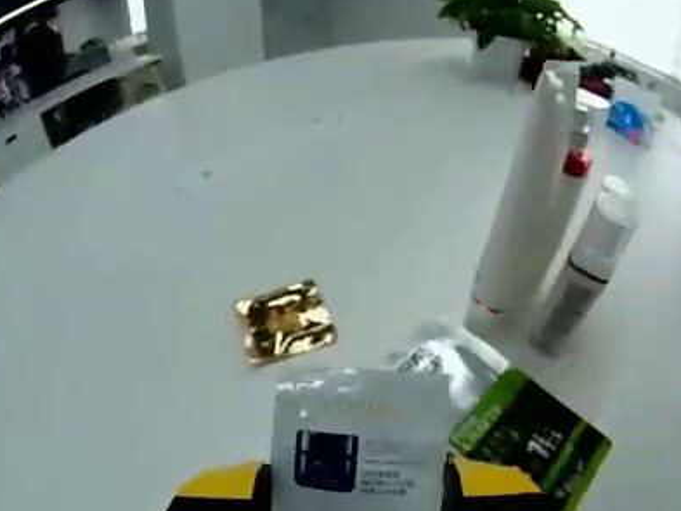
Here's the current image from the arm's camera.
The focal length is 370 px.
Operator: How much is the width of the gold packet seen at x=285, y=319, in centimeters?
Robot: about 6.2 cm
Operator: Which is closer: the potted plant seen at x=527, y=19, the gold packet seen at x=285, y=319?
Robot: the gold packet
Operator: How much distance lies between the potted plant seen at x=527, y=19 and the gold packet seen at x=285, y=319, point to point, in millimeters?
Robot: about 870 mm
